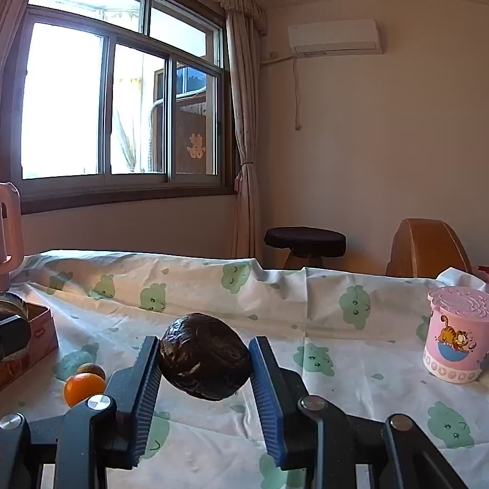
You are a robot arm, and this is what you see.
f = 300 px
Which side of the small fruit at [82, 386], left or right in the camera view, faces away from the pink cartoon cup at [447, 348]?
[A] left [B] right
[A]
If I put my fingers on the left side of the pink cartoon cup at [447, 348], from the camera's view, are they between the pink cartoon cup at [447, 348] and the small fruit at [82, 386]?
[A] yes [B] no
[A]
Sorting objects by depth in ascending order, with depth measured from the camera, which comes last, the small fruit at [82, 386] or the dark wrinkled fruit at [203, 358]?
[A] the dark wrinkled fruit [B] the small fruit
[B]
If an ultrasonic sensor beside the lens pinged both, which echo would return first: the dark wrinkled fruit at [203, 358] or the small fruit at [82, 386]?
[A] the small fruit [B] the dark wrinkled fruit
[B]
